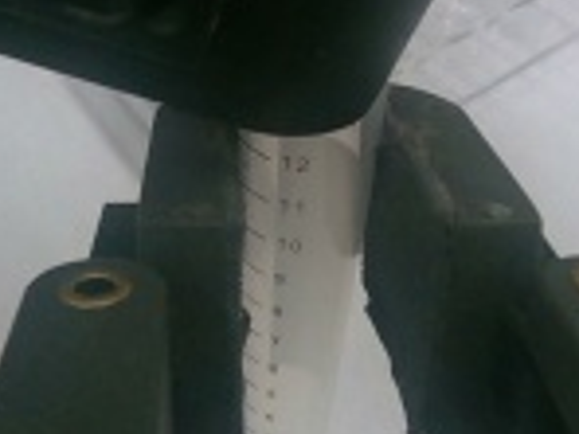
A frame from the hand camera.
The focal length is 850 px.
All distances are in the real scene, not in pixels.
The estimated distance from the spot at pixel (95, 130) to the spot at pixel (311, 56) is 17 cm.
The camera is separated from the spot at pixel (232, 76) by 7 cm.
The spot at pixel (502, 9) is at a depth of 25 cm.
